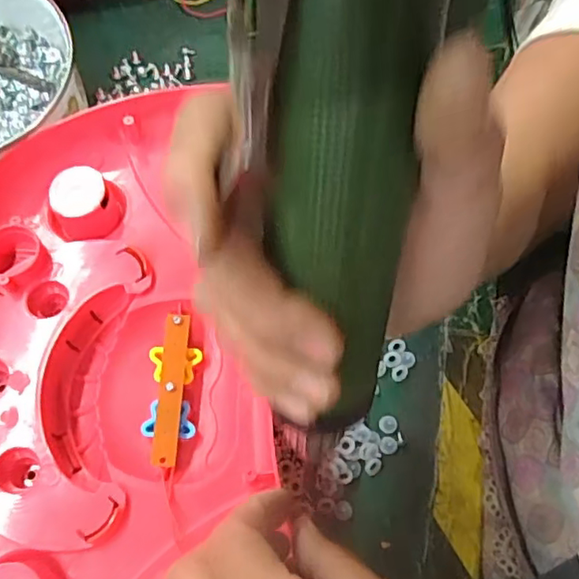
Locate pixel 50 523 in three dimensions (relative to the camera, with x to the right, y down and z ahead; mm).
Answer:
(-111, 109, 245)

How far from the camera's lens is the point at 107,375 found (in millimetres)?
295

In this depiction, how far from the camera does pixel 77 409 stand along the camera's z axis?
0.973 ft

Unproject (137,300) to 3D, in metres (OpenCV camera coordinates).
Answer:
(-0.082, 0.008, 0.304)

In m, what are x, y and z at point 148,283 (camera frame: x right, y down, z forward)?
(-0.076, -0.001, 0.307)

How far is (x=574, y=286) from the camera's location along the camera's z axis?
0.209 meters

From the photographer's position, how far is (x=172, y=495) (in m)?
0.257

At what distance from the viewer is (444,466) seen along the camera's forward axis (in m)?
0.302

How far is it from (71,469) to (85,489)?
0.026 metres

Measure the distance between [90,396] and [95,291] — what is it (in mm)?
56

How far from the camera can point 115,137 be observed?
13.76 inches

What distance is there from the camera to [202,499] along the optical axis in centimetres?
25.6

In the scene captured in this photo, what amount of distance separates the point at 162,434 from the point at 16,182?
16.8cm

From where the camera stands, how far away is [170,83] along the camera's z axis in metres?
0.421

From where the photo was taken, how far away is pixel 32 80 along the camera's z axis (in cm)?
38.2
